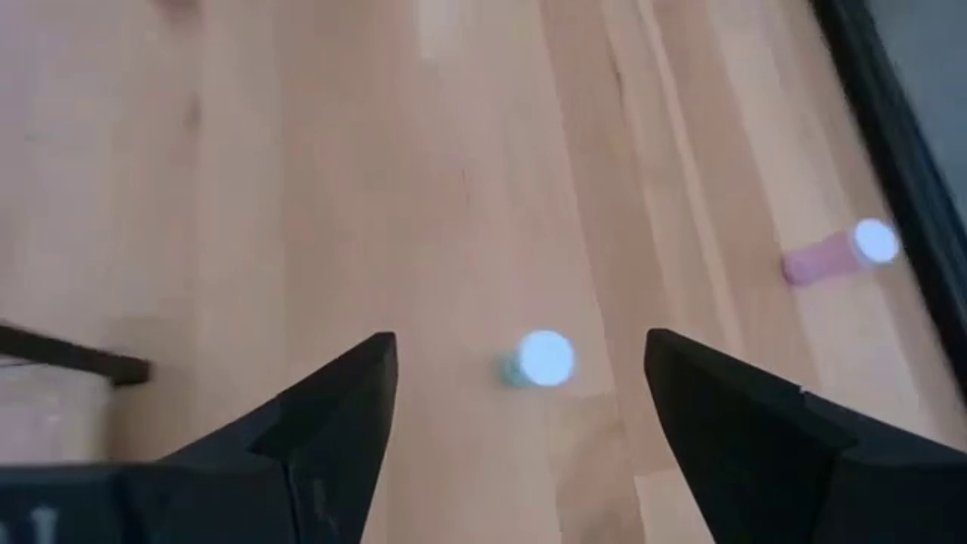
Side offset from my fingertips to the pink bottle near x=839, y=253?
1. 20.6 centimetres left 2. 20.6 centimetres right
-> 2. 20.6 centimetres right
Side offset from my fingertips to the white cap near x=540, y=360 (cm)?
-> 1.6 centimetres right
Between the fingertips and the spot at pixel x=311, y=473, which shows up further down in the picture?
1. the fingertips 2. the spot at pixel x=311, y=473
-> 2. the spot at pixel x=311, y=473
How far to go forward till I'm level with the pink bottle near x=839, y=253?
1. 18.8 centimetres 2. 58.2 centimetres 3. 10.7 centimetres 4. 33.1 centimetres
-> 1. 18.8 centimetres
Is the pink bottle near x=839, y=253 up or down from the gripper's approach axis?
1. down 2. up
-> 1. down
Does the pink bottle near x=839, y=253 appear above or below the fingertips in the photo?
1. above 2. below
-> 1. above
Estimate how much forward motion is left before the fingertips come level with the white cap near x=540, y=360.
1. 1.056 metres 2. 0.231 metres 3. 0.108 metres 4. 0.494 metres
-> 3. 0.108 metres
